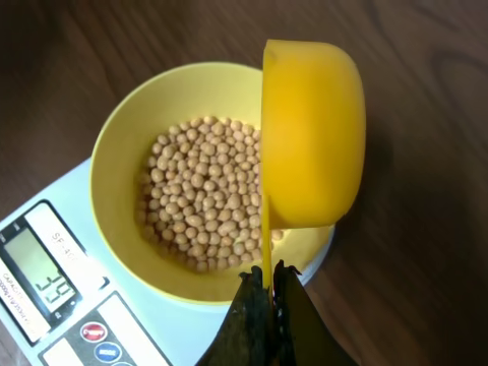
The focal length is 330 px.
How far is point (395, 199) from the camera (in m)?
0.256
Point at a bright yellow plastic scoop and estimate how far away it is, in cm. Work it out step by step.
Position in the image: (314, 101)
Endpoints: (261, 163), (362, 163)
Apparent span = 362 - 261 = 101 px
Real span ≈ 3.1 cm
Depth = focal length × real span / apparent span = 330 × 3.1 / 101 = 10.1 cm
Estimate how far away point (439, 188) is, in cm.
26.3
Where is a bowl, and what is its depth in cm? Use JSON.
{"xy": [207, 87], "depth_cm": 18.2}
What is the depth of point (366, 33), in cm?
29.4
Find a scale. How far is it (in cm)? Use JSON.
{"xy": [83, 316], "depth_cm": 19.3}
